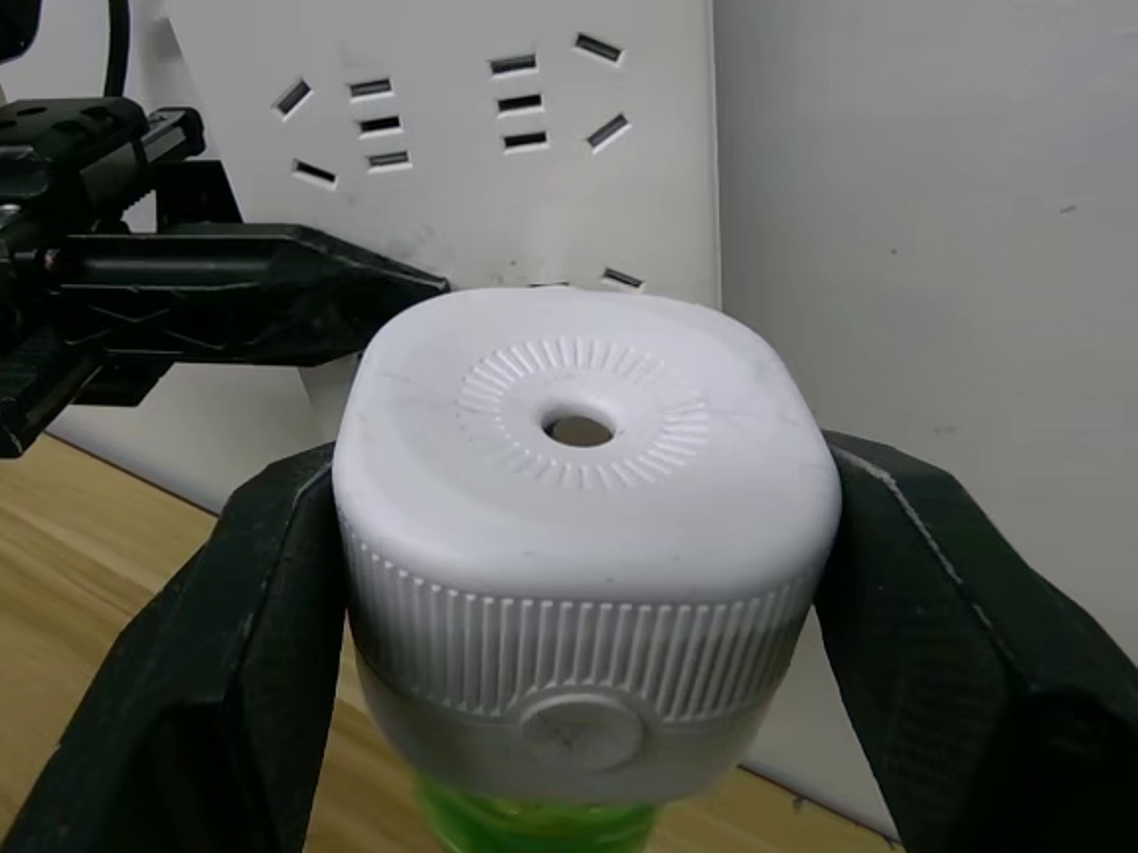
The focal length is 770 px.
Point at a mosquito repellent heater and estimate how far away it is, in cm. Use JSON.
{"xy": [587, 498], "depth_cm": 7.6}
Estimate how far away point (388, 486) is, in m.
0.08
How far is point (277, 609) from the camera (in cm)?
6.7
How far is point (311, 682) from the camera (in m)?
0.08
